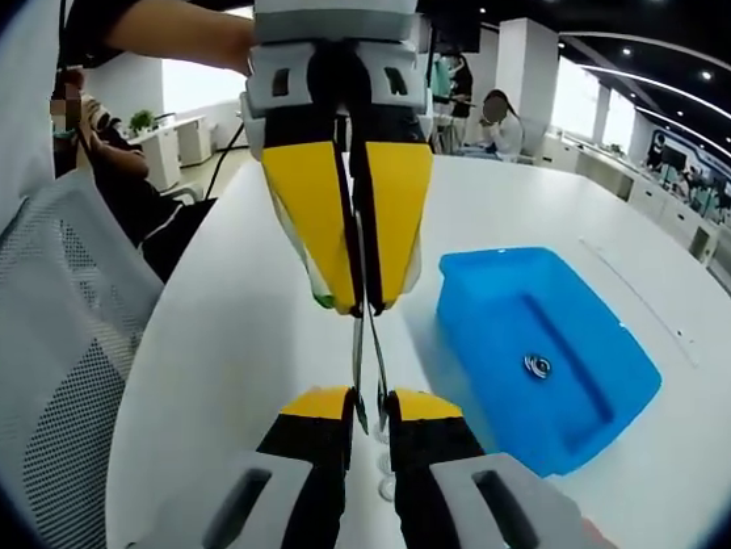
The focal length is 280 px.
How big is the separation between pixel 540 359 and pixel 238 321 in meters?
0.241

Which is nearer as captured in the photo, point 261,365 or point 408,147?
point 408,147

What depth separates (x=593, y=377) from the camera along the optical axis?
156 mm

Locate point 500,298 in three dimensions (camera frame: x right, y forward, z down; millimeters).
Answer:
(124, 234, 23)

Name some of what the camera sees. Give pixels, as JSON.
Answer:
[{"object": "tweezers", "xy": [358, 348]}]

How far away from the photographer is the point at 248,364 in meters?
0.178

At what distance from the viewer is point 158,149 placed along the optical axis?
7.128 feet

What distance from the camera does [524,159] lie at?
6.267 feet

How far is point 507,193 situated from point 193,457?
59.9 centimetres

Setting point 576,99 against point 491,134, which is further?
point 576,99

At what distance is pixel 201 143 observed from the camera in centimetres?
311.8

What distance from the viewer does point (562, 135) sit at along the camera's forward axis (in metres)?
2.439

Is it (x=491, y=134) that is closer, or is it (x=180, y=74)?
(x=491, y=134)

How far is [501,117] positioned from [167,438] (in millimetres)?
2480

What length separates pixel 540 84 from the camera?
268.5cm

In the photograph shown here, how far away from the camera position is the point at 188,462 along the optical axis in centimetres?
11.2

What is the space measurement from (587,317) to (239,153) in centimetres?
438.7

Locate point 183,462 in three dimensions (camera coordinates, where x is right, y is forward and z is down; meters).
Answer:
(-0.110, 0.110, 0.114)
